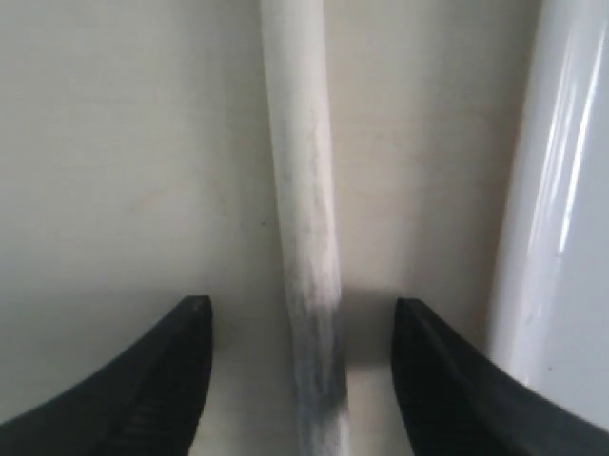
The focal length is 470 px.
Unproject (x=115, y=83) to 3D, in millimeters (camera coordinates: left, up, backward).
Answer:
(45, 30, -113)

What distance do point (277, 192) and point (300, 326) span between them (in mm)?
35

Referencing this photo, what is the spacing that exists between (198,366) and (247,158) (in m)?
0.050

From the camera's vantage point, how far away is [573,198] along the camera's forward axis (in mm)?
118

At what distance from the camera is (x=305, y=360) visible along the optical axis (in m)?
0.120

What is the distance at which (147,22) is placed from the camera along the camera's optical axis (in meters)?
0.111

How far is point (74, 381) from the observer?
4.97 inches

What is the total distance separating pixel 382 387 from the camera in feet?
0.416

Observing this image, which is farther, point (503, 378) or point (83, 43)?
point (83, 43)

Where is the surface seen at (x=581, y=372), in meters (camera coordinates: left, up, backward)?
(-0.074, -0.044, -0.126)

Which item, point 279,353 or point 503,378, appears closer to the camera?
point 503,378

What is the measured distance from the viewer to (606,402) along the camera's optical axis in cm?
12.8

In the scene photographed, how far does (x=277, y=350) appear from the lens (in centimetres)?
12.5

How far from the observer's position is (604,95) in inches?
4.45

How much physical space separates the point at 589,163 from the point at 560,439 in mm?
77

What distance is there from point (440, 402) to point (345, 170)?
56mm

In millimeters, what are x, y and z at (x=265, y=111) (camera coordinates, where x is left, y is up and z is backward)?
(9, 23, -115)

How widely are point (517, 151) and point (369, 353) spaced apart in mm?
63

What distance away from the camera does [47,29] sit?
0.111 metres

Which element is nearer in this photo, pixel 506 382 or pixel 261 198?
pixel 506 382

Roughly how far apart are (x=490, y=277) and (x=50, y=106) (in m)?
0.117
